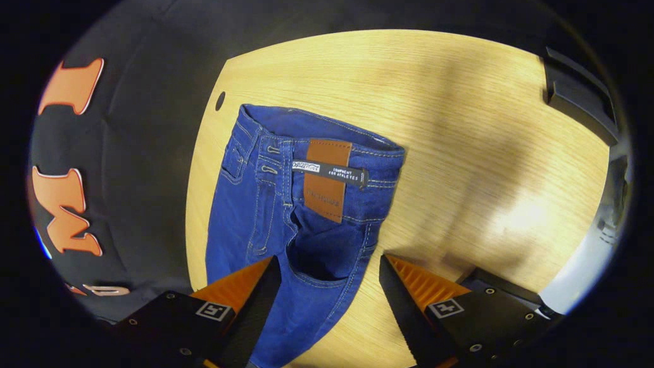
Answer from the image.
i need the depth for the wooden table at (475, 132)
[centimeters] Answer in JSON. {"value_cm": 10.2}
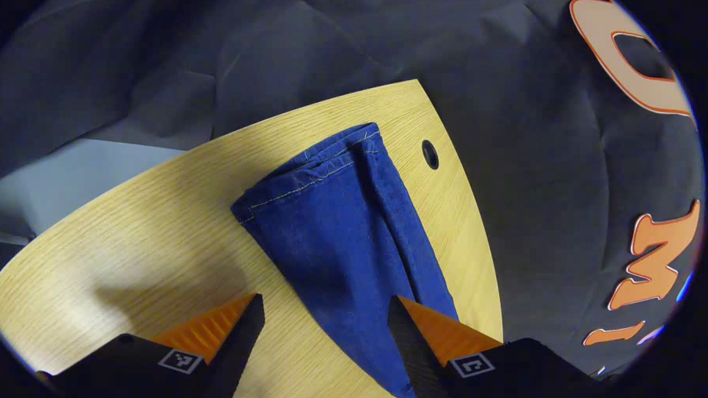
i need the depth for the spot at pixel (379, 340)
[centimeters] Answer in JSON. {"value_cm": 24.0}
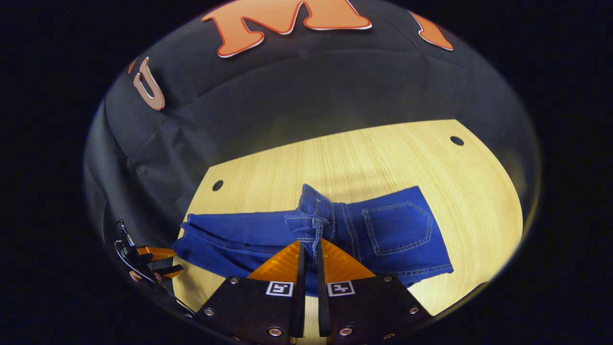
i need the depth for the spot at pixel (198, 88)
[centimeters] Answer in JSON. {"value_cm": 27.1}
